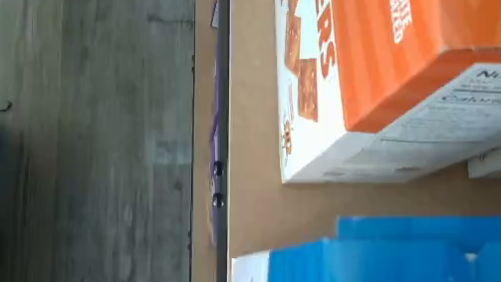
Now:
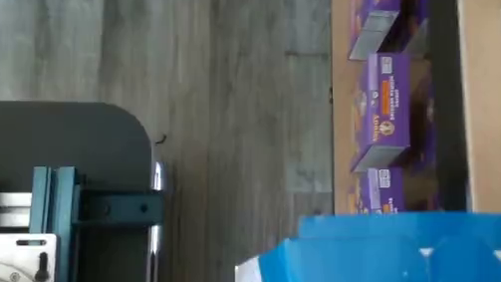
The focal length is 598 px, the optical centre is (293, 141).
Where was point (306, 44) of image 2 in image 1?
[170, 7]
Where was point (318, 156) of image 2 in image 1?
[180, 127]
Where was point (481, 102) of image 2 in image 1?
[243, 51]
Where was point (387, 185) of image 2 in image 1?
hidden
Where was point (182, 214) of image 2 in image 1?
[29, 187]
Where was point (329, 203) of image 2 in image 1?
[188, 174]
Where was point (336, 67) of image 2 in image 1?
[198, 34]
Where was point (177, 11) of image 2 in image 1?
out of view
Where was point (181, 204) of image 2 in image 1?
[28, 176]
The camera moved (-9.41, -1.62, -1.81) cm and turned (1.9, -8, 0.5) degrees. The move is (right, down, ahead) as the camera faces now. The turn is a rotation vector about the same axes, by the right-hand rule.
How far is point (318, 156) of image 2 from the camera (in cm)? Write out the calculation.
Match in image 1: (180, 127)
Lens distortion: small
Corrected for the turn = (180, 127) rotated by (-1.9, 8, -0.5) degrees = (265, 148)
Shift in x = 265 - 318 = -53 px
Pixels from centre = 265 - 293 = -28 px
Depth = (focal length × move right - pixels from centre × move ahead) / shift = (598 × (-9.41) - (-28) × (-1.81)) / (-53) = (-5627.18 - 50.68) / (-53) = -5677.86 / (-53) = 107.1 cm
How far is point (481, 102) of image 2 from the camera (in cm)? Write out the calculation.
Match in image 1: (243, 51)
Lens distortion: small
Corrected for the turn = (243, 51) rotated by (-1.9, 8, -0.5) degrees = (326, 71)
Shift in x = 326 - 481 = -155 px
Pixels from centre = 326 - 293 = 33 px
Depth = (focal length × move right - pixels from centre × move ahead) / shift = (598 × (-9.41) - 33 × (-1.81)) / (-155) = (-5627.18 - (-59.73)) / (-155) = -5567.45 / (-155) = 35.9 cm
